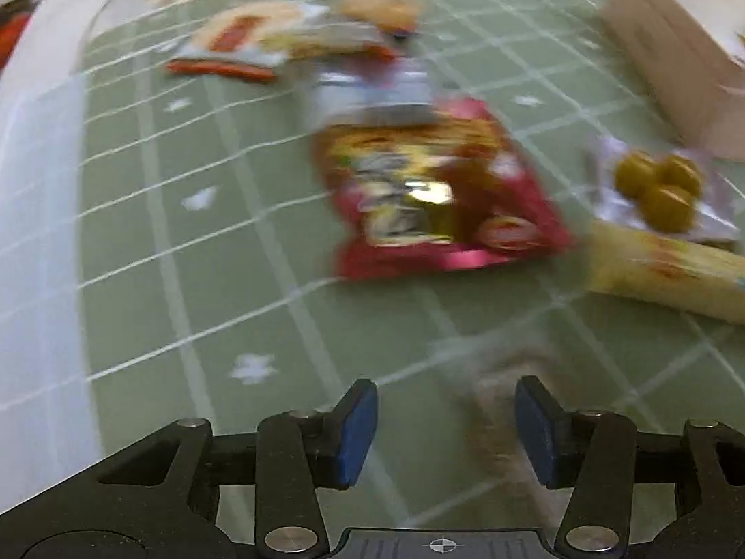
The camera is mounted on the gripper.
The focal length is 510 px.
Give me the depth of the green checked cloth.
18.7 centimetres.
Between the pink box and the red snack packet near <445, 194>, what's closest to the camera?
The red snack packet.
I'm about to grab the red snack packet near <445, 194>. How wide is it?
9.0 centimetres.
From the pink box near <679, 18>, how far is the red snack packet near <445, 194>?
20.2 centimetres.
